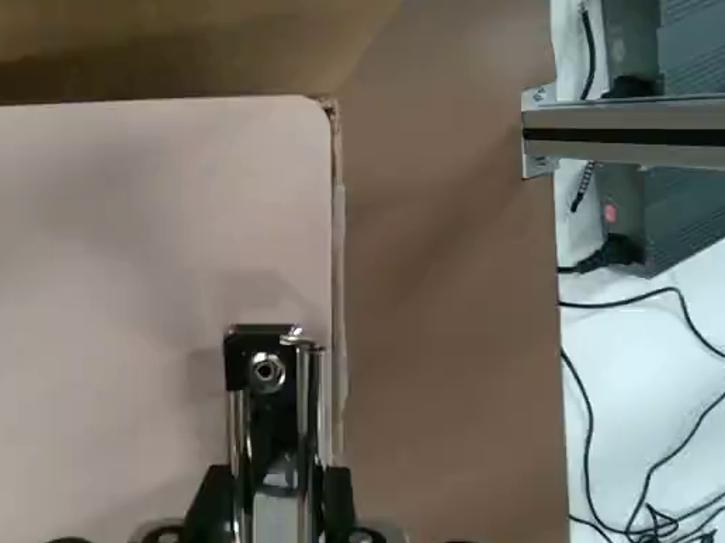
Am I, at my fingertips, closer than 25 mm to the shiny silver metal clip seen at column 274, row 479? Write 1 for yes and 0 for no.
1
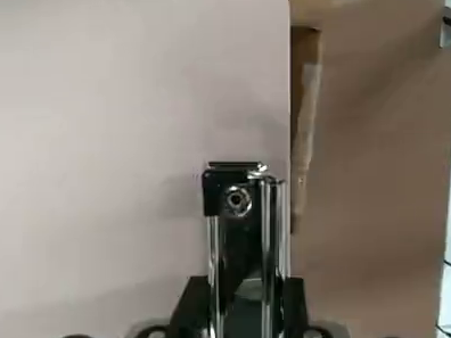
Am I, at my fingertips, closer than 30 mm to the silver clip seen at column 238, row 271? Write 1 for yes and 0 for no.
1
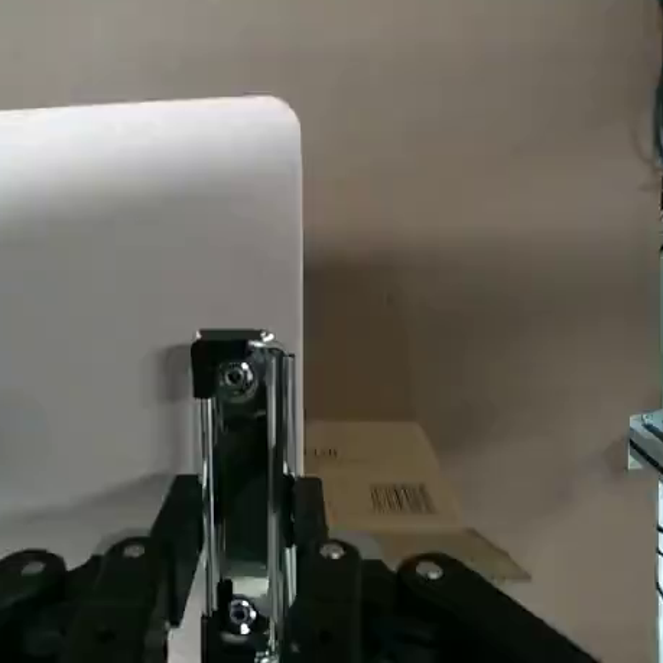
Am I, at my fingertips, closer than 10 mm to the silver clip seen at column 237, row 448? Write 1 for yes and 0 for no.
0
